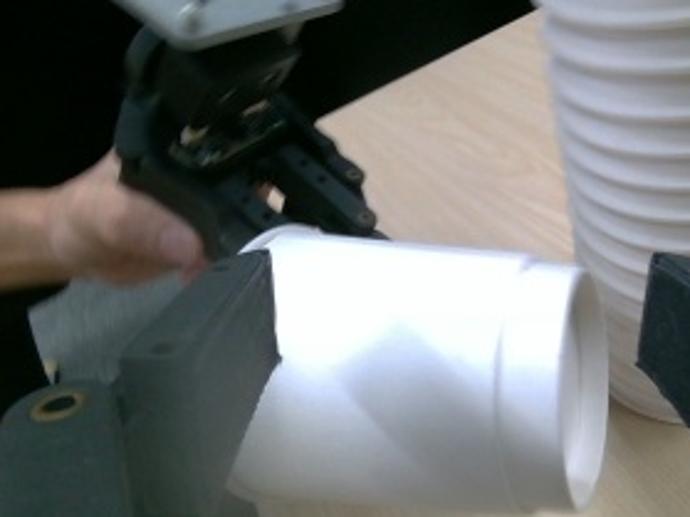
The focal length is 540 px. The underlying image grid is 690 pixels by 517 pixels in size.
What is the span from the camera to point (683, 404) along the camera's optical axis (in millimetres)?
81

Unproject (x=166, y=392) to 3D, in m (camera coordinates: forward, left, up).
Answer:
(0.069, 0.021, -0.016)

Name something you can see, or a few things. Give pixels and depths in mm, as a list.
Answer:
- cup (419, 372): 134 mm

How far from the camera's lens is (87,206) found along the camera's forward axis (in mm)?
242

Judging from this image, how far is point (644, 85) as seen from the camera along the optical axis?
12.8 cm

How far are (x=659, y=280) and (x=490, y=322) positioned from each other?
49mm

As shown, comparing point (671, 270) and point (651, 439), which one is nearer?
point (671, 270)

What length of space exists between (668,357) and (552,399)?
0.041m

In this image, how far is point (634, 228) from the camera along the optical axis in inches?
6.32

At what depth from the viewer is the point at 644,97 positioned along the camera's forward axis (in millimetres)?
131

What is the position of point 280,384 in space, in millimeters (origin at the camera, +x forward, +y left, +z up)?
(146, 16, -33)

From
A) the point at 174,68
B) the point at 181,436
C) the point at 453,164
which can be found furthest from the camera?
the point at 453,164

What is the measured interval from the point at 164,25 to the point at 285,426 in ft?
0.384

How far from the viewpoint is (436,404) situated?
0.132 m

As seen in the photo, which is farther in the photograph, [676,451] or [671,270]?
[676,451]

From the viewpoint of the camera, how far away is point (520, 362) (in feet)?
0.411

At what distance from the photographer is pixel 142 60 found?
182mm

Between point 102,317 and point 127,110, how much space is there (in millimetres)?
1449
